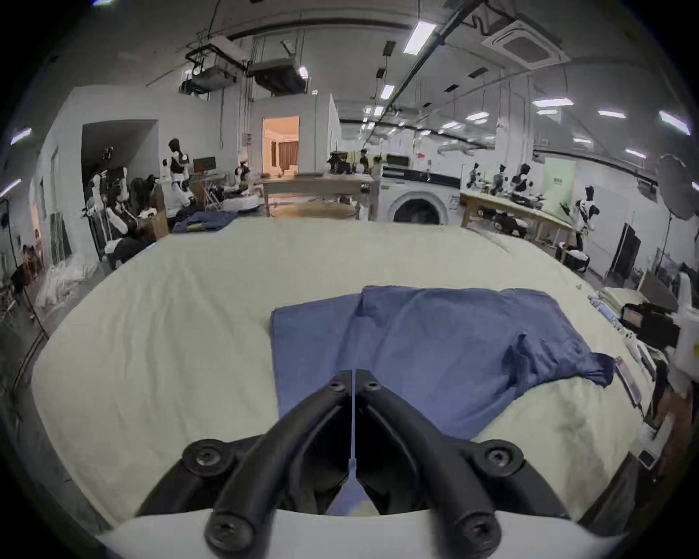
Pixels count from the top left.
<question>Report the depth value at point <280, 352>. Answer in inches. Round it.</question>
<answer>10 in</answer>
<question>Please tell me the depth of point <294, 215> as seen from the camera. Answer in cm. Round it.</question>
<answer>154 cm</answer>
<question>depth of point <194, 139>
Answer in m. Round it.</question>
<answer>3.31 m</answer>
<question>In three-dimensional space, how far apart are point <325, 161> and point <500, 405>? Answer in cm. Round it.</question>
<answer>629 cm</answer>
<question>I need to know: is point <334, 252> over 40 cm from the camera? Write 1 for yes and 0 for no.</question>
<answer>1</answer>
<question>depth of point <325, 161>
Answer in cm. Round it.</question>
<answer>530 cm</answer>
